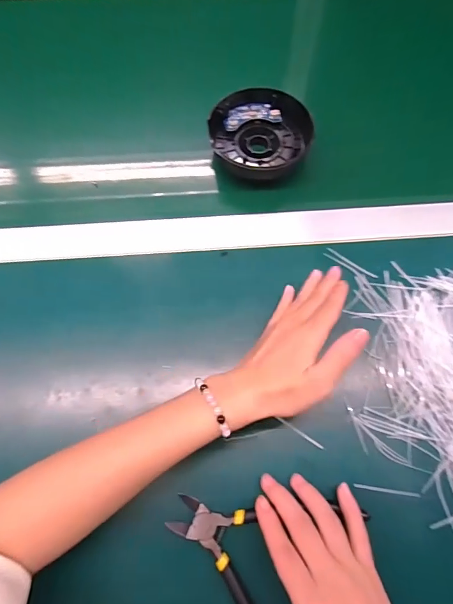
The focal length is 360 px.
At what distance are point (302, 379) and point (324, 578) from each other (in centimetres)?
13.3

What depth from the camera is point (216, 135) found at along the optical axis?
16.37 inches

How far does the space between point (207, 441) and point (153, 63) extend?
1.060 m

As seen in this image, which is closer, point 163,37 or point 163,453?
point 163,453

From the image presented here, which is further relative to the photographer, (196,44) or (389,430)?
(196,44)

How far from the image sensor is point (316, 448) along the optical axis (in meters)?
0.312

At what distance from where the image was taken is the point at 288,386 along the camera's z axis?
0.258 m

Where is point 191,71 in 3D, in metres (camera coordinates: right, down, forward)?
(-0.097, -0.648, 1.000)

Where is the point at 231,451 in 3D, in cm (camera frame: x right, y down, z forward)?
(0.5, 12.8, 31.4)

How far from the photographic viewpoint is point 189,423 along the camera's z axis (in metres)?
0.266

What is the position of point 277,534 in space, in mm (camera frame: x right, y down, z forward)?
(37, 170, 269)

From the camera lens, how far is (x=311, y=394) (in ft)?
0.843

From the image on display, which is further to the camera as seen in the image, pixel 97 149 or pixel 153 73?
pixel 97 149

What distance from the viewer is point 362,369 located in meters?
0.332

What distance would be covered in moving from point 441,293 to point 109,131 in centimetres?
104.1

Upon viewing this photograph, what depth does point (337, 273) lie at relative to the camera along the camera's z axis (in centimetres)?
33.3

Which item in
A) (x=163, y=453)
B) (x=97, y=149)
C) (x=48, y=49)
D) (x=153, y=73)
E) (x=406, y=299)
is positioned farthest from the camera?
(x=97, y=149)

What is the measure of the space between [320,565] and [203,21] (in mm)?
1122

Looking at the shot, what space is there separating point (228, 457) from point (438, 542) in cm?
17.7

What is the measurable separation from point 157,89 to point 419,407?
106.3cm

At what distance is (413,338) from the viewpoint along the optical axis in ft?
1.120

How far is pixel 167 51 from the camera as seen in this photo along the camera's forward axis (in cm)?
96.2

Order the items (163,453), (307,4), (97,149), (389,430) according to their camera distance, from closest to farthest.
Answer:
(163,453), (389,430), (307,4), (97,149)
